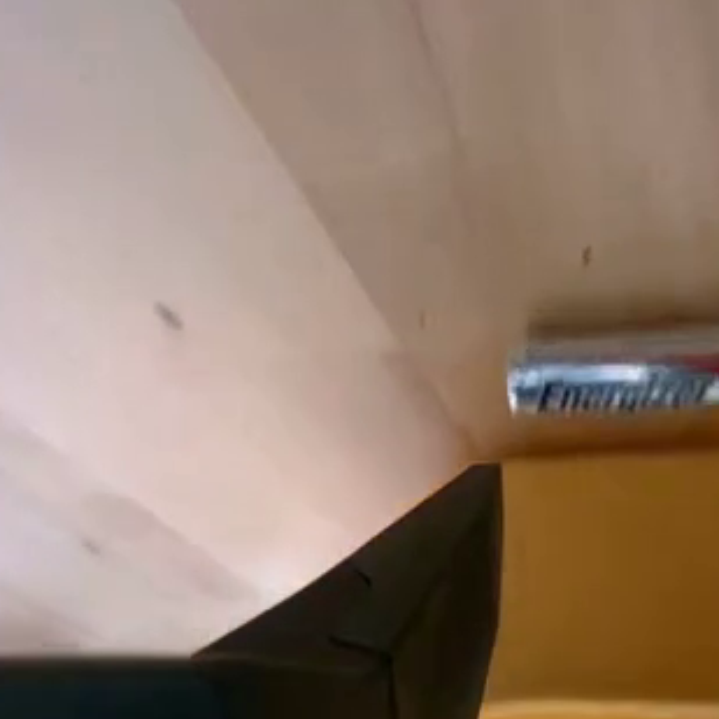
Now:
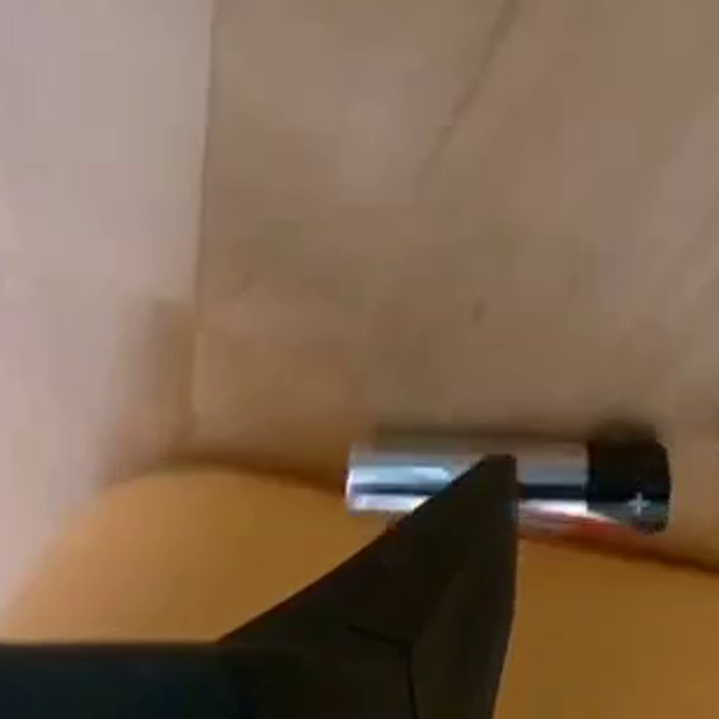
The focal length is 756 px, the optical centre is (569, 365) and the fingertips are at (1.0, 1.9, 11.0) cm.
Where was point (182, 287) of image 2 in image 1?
[388, 339]
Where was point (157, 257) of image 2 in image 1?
[360, 324]
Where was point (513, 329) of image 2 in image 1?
[617, 256]
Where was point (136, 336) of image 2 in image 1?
[386, 380]
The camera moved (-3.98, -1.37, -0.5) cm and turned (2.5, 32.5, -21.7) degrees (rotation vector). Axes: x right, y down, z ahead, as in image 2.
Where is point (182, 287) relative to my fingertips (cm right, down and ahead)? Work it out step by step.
Match in image 1: (388, 339)
Lens distortion: small
Without the rotation = (388, 339) rotated by (-2.5, -32.5, 21.7) degrees = (-167, 176)
Parallax in x = -167 - 182 = -349 px
Pixels from centre = -167 - 569 = -736 px
Depth = (focal length * move right - pixels from centre * move ahead) / parallax = (756 * (-3.98) - (-736) * (-0.5)) / (-349) = (-3008.88 - 368) / (-349) = -3376.88 / (-349) = 9.7 cm
Right of the camera = (x - centre x) * depth / focal length = (182 - 569) * 9.7 / 756 = -5.0 cm
Down from the camera = (y - centre y) * depth / focal length = (287 - 365) * 9.7 / 756 = -1.0 cm
From the fingertips = (right, down, depth) - fingertips = (-5.0, -1.0, 9.7) - (1.0, 1.9, 11.0) = (-6.0, -2.9, -1.3) cm
Would the fingertips close on that exact spot? no
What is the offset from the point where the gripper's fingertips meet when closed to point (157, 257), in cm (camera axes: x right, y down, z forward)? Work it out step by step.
Match in image 1: (360, 324)
Lens distortion: small
Without the rotation = (360, 324) rotated by (-2.5, -32.5, 21.7) degrees = (-207, 138)
Parallax in x = -207 - 157 = -364 px
Pixels from centre = -207 - 569 = -776 px
Depth = (focal length * move right - pixels from centre * move ahead) / parallax = (756 * (-3.98) - (-776) * (-0.5)) / (-364) = (-3008.88 - 388) / (-364) = -3396.88 / (-364) = 9.3 cm
Right of the camera = (x - centre x) * depth / focal length = (157 - 569) * 9.3 / 756 = -5.1 cm
Down from the camera = (y - centre y) * depth / focal length = (257 - 365) * 9.3 / 756 = -1.3 cm
From the fingertips = (right, down, depth) - fingertips = (-5.1, -1.3, 9.3) - (1.0, 1.9, 11.0) = (-6.1, -3.2, -1.7) cm
Would the fingertips close on that exact spot? no
